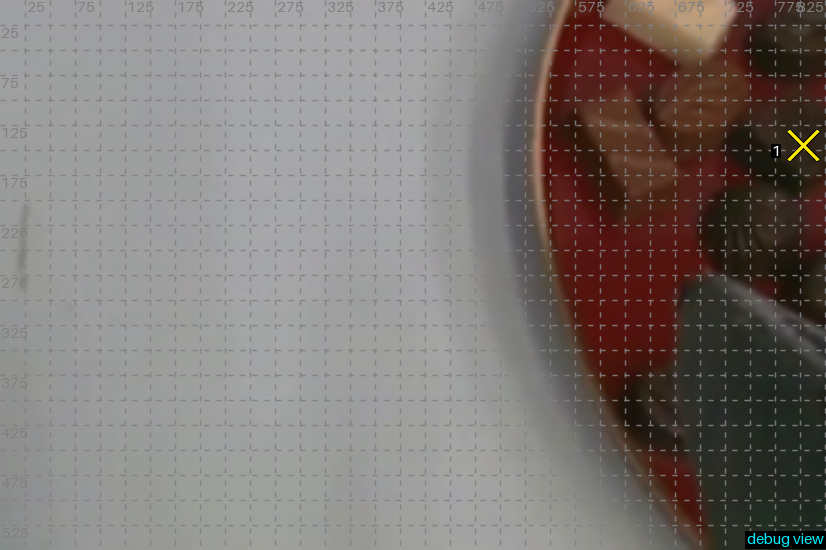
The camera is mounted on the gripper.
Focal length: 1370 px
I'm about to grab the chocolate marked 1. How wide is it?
1.1 in

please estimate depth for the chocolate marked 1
15.5 in

